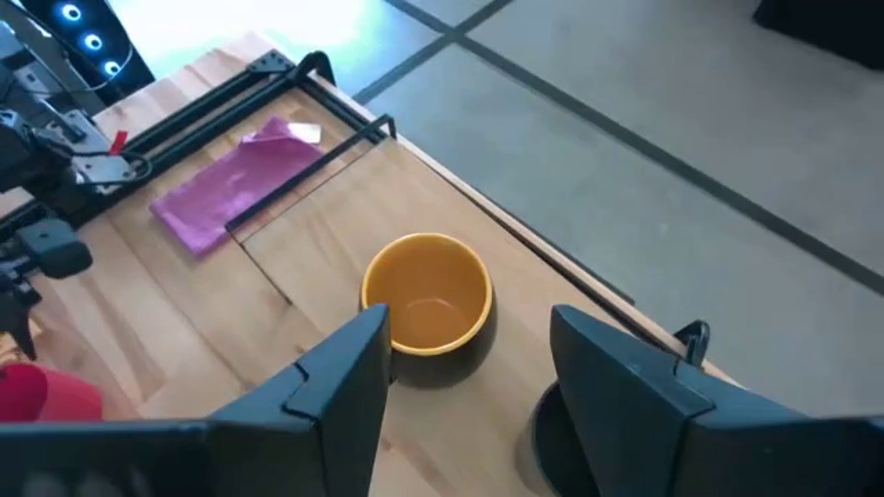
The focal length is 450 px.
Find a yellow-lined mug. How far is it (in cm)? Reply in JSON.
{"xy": [428, 278], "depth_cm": 36.3}
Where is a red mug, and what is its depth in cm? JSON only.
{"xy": [44, 395], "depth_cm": 45.9}
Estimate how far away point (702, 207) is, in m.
1.646
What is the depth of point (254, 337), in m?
0.548
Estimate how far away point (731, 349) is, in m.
1.384
